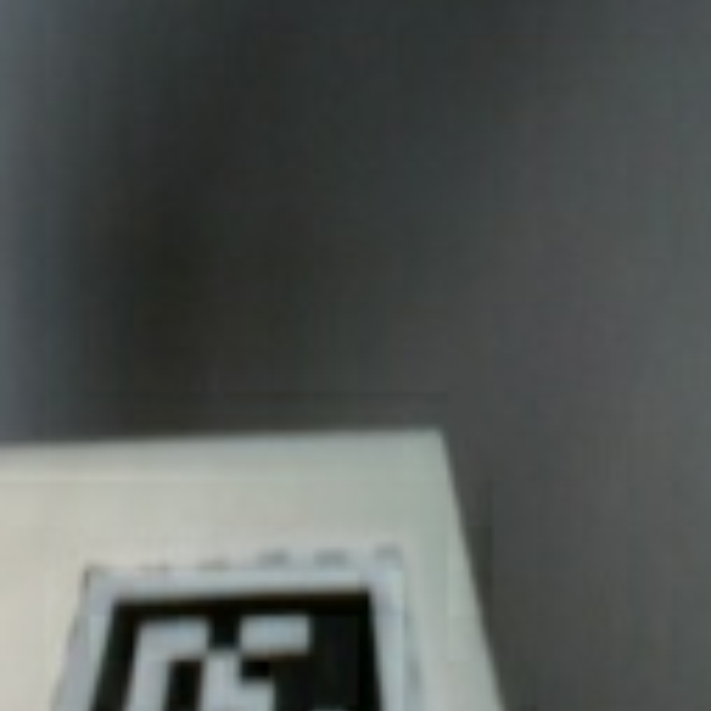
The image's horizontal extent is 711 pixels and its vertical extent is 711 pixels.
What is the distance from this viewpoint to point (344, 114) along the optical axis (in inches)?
5.01

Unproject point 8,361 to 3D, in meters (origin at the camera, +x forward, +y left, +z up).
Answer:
(0.132, 0.053, 0.000)

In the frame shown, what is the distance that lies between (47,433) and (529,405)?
0.245 ft

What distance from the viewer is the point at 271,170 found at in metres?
0.13

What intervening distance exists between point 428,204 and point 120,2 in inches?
1.84

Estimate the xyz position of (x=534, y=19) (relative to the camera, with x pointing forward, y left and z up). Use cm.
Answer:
(12.6, -2.5, 2.7)

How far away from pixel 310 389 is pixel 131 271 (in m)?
0.03

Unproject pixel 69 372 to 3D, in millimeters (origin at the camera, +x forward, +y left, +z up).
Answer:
(133, 43, -1)

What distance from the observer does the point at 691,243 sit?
13.4cm

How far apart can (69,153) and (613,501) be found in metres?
0.09

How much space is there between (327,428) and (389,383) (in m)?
0.01

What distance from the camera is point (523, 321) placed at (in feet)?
0.44

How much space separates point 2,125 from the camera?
0.410ft

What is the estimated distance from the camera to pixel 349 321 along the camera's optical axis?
5.27 inches

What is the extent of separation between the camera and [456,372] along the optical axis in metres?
0.14

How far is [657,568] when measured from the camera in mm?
145

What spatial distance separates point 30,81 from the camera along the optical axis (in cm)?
12.4
